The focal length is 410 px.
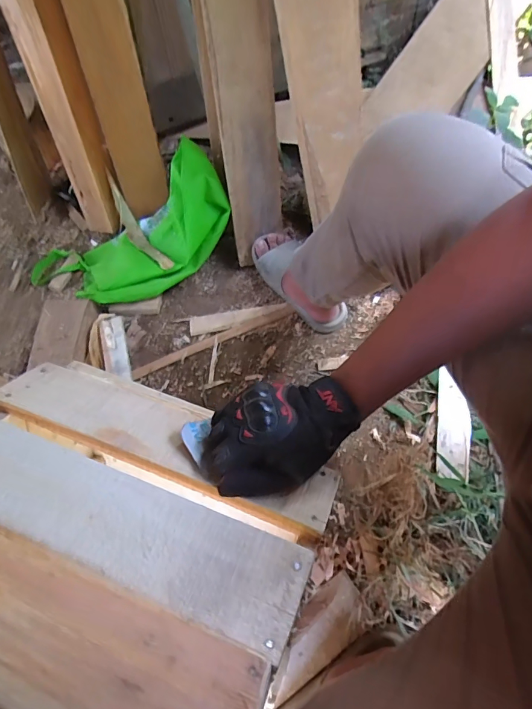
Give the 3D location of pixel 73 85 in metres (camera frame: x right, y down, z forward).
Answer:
(-0.424, -0.594, 0.899)

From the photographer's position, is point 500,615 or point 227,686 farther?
point 500,615

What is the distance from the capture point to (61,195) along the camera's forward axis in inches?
49.42

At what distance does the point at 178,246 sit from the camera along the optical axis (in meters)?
1.001

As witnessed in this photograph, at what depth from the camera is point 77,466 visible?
0.397 metres

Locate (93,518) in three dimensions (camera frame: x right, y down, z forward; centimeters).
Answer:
(-15.1, 14.3, 35.6)

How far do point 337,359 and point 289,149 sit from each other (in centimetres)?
68.3

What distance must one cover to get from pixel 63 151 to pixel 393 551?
3.881ft

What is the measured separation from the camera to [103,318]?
3.131ft

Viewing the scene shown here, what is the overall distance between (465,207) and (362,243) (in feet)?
0.424

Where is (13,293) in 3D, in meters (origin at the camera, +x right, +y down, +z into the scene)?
(-0.693, -0.166, 1.117)

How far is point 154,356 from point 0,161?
107.2 centimetres

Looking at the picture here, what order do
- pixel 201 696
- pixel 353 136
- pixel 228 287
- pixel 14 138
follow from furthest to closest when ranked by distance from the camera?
pixel 14 138
pixel 228 287
pixel 353 136
pixel 201 696

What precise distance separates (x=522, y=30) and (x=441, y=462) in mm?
1236

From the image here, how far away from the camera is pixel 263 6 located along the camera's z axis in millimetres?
789

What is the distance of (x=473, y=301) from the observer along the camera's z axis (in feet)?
1.178

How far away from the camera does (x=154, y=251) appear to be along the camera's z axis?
41.84 inches

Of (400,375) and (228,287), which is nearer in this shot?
(400,375)

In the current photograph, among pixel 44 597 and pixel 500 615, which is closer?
pixel 44 597

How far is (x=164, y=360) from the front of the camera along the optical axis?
94.7 cm

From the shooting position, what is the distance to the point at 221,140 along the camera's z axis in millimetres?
897

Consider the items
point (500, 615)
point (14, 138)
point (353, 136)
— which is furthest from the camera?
point (14, 138)

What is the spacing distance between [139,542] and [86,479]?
8.9cm
